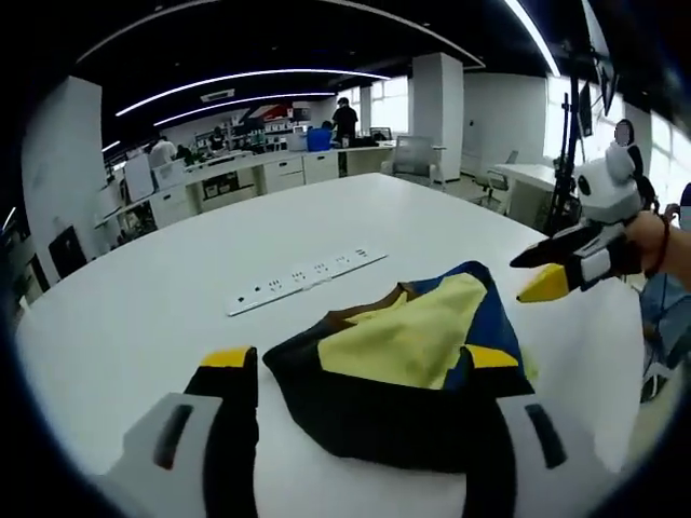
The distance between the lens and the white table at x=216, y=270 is 39.9 cm.
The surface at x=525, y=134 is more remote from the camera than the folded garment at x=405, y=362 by 279.2 cm.
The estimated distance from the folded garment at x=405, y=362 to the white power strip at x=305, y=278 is 23.9 cm.
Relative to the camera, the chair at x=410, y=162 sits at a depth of 253.0 cm.
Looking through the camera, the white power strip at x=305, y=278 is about 37.2 cm away.
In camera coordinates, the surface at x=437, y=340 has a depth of 18.5 cm.
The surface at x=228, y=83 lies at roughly 358.4 cm from the camera.
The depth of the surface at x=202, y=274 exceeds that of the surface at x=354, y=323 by 11.2 cm.
